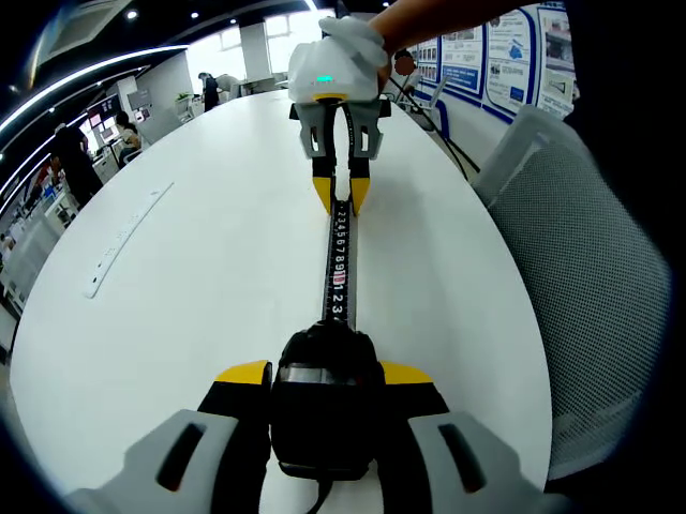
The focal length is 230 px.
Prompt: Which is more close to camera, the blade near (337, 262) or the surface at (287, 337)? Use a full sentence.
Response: Depth-wise, of the blade near (337, 262) and the surface at (287, 337), the nearer is the surface at (287, 337).

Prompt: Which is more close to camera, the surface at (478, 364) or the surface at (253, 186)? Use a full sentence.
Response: Depth-wise, of the surface at (478, 364) and the surface at (253, 186), the nearer is the surface at (478, 364).

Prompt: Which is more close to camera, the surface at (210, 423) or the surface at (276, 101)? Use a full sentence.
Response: Depth-wise, of the surface at (210, 423) and the surface at (276, 101), the nearer is the surface at (210, 423).

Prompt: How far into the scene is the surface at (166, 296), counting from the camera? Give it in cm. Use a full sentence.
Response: The surface at (166, 296) has a depth from the camera of 19.5 cm.

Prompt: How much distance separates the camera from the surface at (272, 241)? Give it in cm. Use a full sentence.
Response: Looking through the camera, the surface at (272, 241) is about 23.8 cm away.

